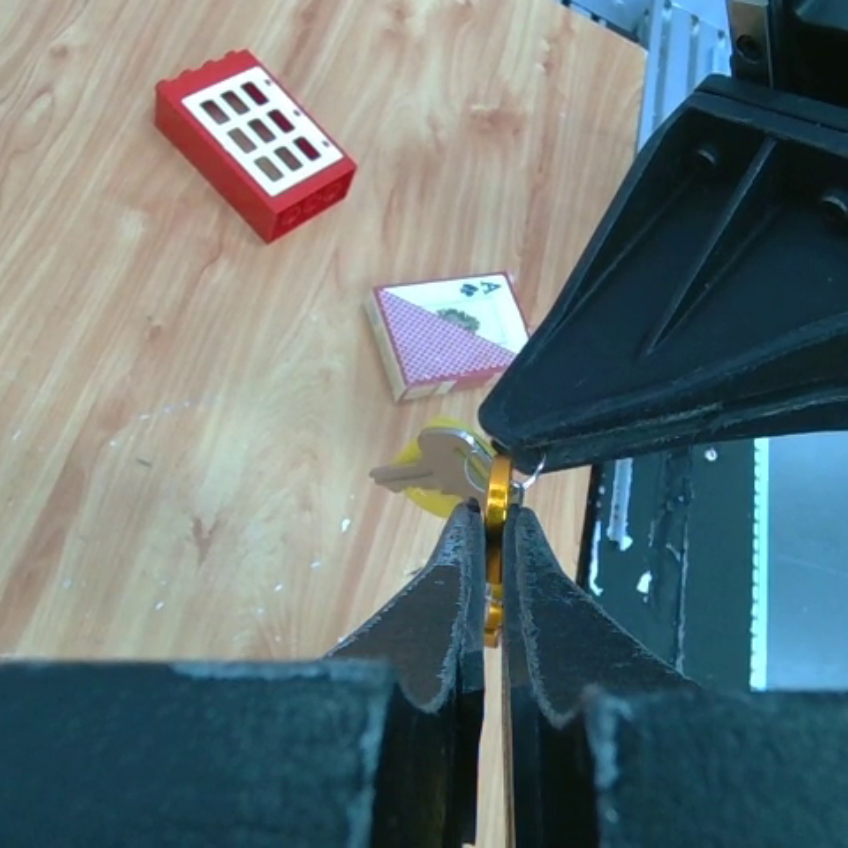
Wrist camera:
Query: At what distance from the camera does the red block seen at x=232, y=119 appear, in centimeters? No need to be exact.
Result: 42 centimeters
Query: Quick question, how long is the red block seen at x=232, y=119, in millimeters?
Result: 103 millimeters
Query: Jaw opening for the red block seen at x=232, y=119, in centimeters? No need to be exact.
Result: 7 centimeters
